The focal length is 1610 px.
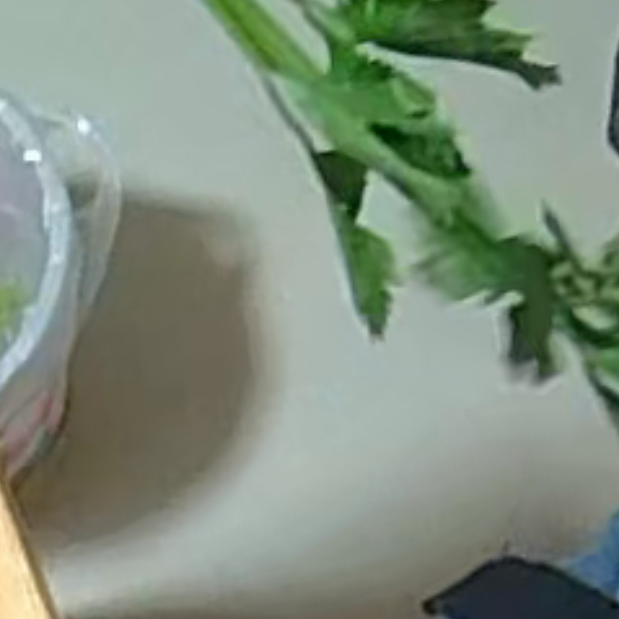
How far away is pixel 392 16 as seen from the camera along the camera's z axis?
35.6 cm

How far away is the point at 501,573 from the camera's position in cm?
51.8

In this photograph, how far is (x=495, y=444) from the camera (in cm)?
111.0

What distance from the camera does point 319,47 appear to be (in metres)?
0.360

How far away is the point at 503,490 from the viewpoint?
1.109 meters

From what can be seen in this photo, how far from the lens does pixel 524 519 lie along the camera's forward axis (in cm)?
110.6

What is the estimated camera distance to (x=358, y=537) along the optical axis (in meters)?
1.109
